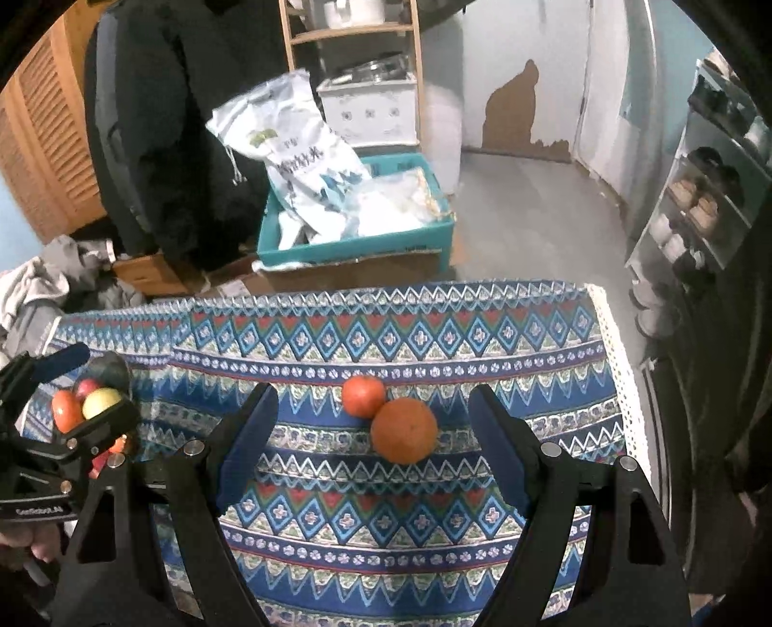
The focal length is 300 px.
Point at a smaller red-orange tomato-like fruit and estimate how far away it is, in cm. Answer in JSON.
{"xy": [363, 395], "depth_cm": 28.2}
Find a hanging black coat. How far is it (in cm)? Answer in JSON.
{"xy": [178, 120], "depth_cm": 39.1}
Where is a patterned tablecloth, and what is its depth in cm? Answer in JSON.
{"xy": [386, 530], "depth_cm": 23.1}
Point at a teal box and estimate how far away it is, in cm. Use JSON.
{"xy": [357, 240], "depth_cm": 48.4}
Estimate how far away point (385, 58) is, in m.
0.553
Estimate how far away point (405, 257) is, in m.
0.525
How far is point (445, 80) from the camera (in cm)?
73.9
